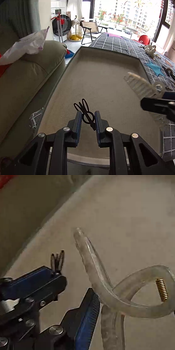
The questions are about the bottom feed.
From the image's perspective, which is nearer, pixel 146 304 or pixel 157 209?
pixel 146 304

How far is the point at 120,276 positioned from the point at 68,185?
39.3cm

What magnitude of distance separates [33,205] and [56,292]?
1.388 ft

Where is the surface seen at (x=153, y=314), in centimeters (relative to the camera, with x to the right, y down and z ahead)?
(3.5, 2.9, 9.9)

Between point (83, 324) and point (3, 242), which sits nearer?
point (83, 324)

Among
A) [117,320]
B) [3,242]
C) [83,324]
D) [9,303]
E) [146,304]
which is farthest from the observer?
[3,242]

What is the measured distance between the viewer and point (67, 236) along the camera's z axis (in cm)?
25.8

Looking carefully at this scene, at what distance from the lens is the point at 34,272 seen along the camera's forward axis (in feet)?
0.646

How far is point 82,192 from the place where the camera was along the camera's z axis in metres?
0.261

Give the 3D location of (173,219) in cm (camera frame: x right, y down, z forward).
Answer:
(9.5, -4.8, 19.7)

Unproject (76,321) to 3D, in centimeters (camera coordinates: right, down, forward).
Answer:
(-0.6, 2.8, 9.1)

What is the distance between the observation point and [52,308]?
0.223m

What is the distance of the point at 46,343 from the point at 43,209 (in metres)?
0.503

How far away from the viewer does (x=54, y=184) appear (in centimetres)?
51.6

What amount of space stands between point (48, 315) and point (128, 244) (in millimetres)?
126

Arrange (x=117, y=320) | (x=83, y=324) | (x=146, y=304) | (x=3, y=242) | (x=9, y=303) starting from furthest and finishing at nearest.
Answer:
(x=3, y=242) > (x=9, y=303) > (x=146, y=304) > (x=117, y=320) > (x=83, y=324)

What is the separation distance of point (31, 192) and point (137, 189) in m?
0.417

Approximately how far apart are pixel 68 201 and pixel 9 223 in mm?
385

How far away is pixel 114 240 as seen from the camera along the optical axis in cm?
22.1

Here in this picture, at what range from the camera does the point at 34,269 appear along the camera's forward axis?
0.262m

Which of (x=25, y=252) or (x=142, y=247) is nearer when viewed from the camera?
(x=142, y=247)

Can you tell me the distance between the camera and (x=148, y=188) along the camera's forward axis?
9.11 inches

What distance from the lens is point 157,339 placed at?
6.20 inches
